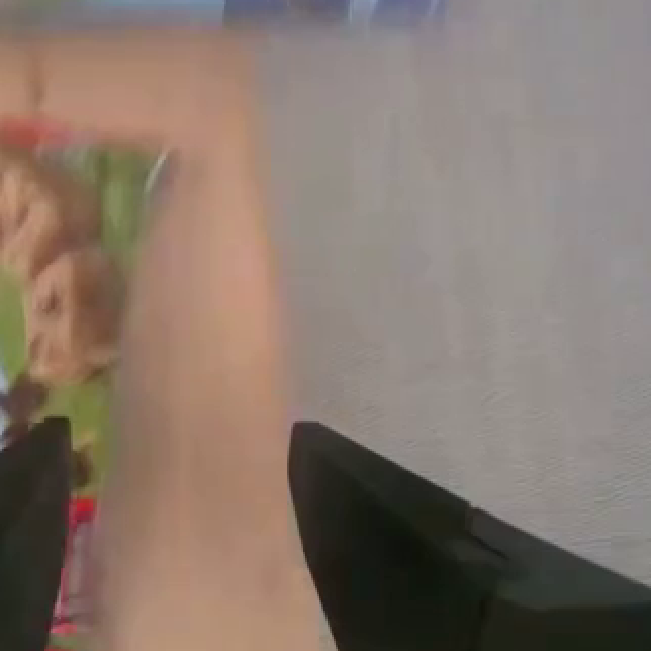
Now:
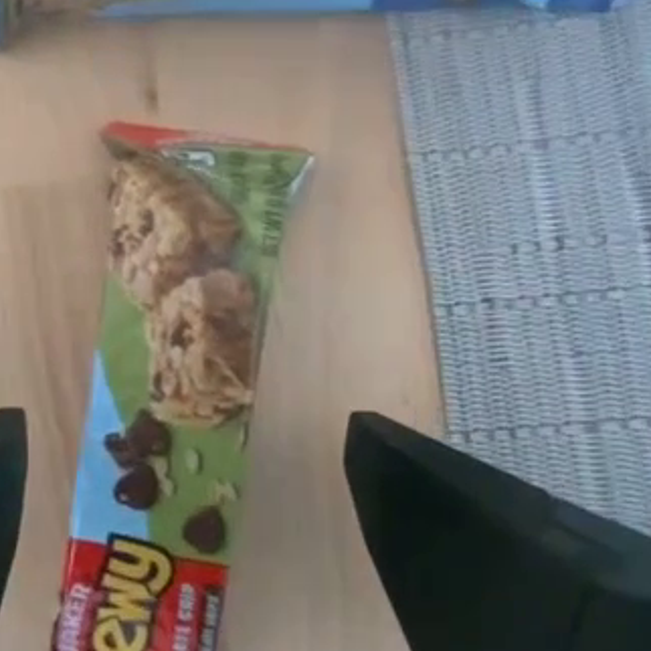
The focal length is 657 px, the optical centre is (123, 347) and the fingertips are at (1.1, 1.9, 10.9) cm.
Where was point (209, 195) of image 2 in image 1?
[77, 188]
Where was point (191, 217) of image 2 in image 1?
[61, 208]
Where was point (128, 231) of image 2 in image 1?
[8, 219]
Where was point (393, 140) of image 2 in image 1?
[243, 134]
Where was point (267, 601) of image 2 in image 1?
[137, 526]
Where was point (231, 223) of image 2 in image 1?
[95, 213]
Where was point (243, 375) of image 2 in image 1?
[107, 339]
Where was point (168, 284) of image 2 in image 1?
[42, 265]
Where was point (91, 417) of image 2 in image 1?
out of view
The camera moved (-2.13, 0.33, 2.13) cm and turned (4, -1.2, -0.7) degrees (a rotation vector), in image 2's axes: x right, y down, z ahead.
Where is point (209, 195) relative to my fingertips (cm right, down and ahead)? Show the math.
Same point in image 1: (77, 188)
Lens distortion: small
With the camera's turn undone = (77, 188) rotated by (-4, 1.2, 0.7) degrees = (93, 236)
Parallax in x = 93 - 209 = -116 px
Pixels from centre = 93 - 123 = -30 px
Depth = (focal length * move right - pixels from centre * move ahead) / parallax = (657 * (-2.13) - (-30) * 2.13) / (-116) = (-1399.41 - (-63.9)) / (-116) = -1335.51 / (-116) = 11.5 cm
Right of the camera = (x - centre x) * depth / focal length = (209 - 123) * 11.5 / 657 = 1.5 cm
Down from the camera = (y - centre y) * depth / focal length = (195 - 347) * 11.5 / 657 = -2.7 cm
From the fingertips = (right, down, depth) - fingertips = (1.5, -2.7, 11.5) - (1.1, 1.9, 10.9) = (0.4, -4.6, 0.6) cm
Between the fingers? no
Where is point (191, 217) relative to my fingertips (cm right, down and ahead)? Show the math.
Same point in image 1: (61, 208)
Lens distortion: small
With the camera's turn undone = (61, 208) rotated by (-4, 1.2, 0.7) degrees = (77, 255)
Parallax in x = 77 - 191 = -114 px
Pixels from centre = 77 - 123 = -46 px
Depth = (focal length * move right - pixels from centre * move ahead) / parallax = (657 * (-2.13) - (-46) * 2.13) / (-114) = (-1399.41 - (-97.98)) / (-114) = -1301.43 / (-114) = 11.4 cm
Right of the camera = (x - centre x) * depth / focal length = (191 - 123) * 11.4 / 657 = 1.2 cm
Down from the camera = (y - centre y) * depth / focal length = (217 - 347) * 11.4 / 657 = -2.3 cm
From the fingertips = (right, down, depth) - fingertips = (1.2, -2.3, 11.4) - (1.1, 1.9, 10.9) = (0.1, -4.2, 0.5) cm
Between the fingers? no
